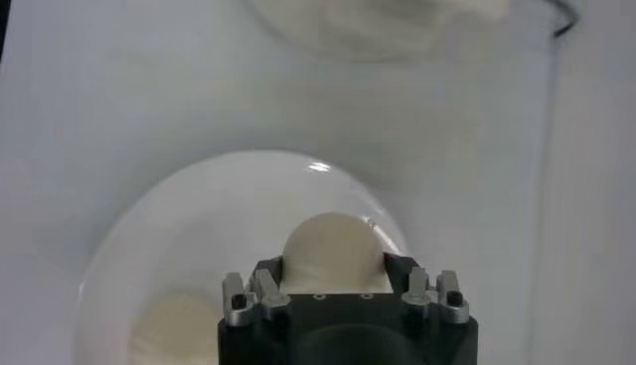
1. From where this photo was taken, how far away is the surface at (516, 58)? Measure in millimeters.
424 mm
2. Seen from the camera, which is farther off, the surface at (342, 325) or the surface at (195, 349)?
The surface at (195, 349)
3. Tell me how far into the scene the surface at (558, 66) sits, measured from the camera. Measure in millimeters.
443 mm
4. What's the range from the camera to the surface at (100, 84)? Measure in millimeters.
286 mm
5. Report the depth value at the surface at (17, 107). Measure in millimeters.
268 mm
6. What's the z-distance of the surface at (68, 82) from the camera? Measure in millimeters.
278 mm
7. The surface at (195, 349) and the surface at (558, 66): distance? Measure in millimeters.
560 mm
